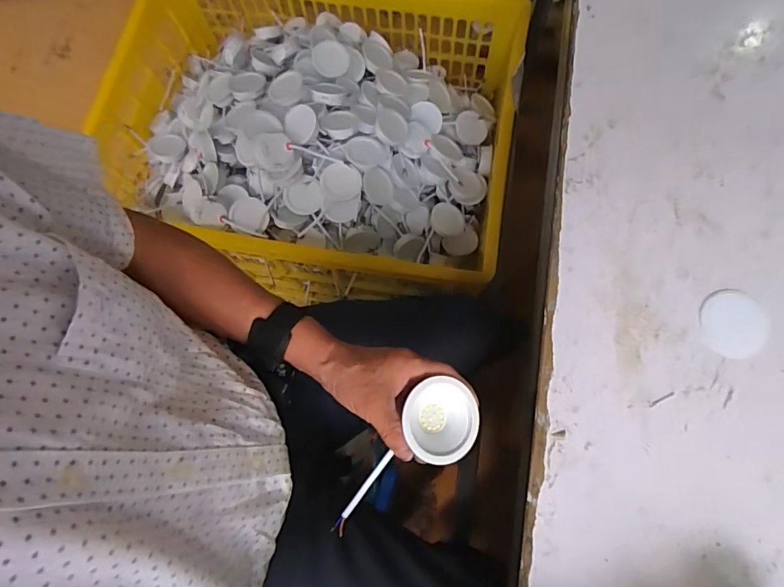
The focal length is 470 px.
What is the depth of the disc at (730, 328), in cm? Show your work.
Edges: (699, 324), (768, 324)
Real size ≈ 6.5 cm
Size in pixels = 768 - 699 = 69 px
Distance = focal length · real size / size in pixels = 470 · 6.5 / 69 = 44.3 cm
